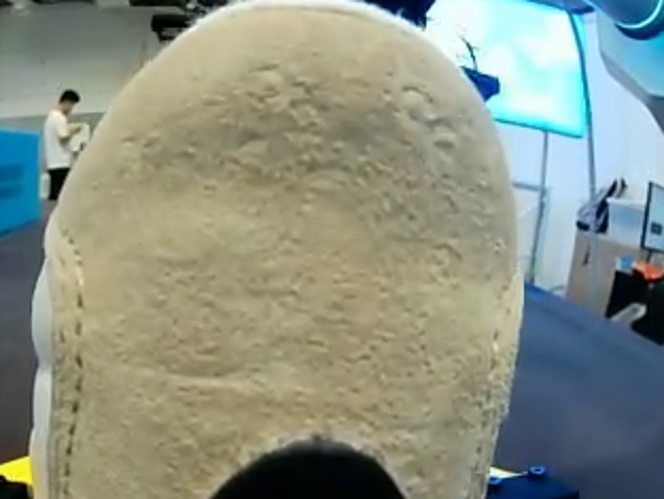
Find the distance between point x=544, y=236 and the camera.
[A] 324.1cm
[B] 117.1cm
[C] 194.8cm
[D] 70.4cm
A
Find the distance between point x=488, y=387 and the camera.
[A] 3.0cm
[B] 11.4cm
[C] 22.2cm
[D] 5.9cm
D
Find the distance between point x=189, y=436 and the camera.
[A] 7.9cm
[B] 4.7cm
B
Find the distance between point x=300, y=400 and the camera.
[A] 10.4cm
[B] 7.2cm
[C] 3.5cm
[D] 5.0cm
D
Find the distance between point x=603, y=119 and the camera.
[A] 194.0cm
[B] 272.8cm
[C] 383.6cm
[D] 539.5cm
B
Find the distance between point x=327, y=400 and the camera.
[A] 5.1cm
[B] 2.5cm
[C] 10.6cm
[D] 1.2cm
A
